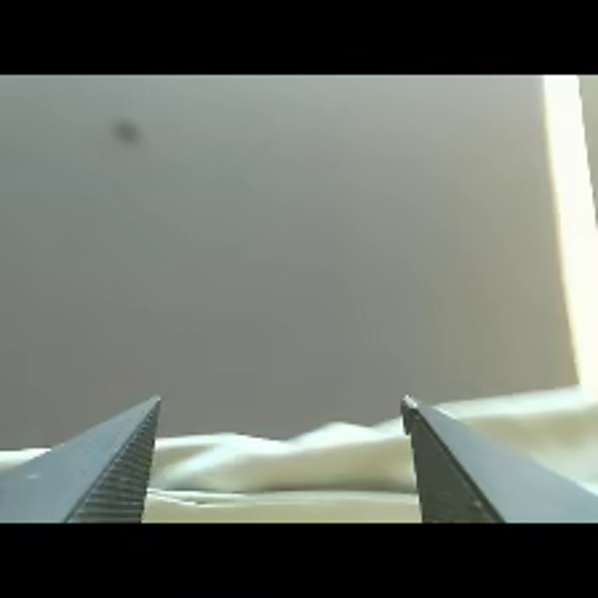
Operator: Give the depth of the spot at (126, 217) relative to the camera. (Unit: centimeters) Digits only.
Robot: 42.2
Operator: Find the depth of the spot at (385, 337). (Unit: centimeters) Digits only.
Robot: 44.4
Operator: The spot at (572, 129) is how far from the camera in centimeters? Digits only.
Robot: 54.4
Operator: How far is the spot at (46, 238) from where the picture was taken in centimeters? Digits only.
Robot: 40.5
